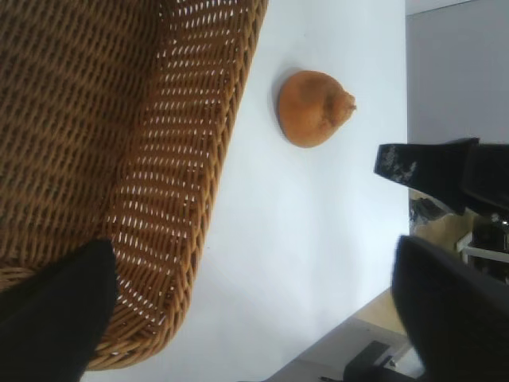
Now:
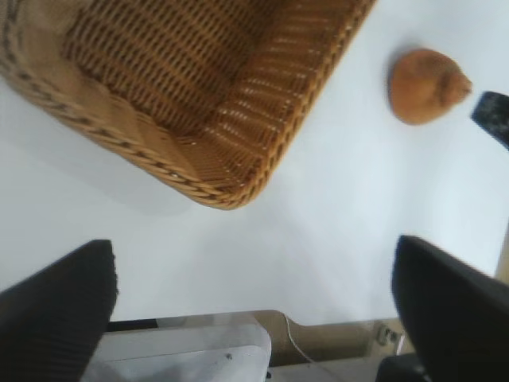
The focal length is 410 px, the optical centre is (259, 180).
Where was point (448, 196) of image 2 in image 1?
[358, 198]
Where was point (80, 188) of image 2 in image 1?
out of view
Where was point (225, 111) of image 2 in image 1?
[115, 219]
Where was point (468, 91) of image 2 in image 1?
[353, 106]
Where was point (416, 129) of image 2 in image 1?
[313, 151]
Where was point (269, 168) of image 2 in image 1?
[187, 284]
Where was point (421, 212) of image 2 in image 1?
[340, 223]
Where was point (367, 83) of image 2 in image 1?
[257, 123]
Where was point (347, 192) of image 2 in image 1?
[268, 235]
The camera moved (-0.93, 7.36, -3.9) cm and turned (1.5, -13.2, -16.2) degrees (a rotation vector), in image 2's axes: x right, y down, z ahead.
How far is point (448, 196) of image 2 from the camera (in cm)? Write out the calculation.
In image 1: (358, 198)
Lens distortion: small
Corrected for the turn = (358, 198) rotated by (-1.5, 13.2, 16.2) degrees = (453, 254)
Parallax in y = 254 - 196 = 58 px
Pixels from centre = 254 - 180 = 74 px
Depth = (focal length · move down - pixels from centre · move ahead) / parallax = (410 · 7.36 - 74 · (-3.9)) / 58 = (3017.6 - (-288.6)) / 58 = 3306.2 / 58 = 57.0 cm
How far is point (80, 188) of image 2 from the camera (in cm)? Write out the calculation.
In image 1: out of view, so can't triangulate
Estimated depth ≈ 32.6 cm
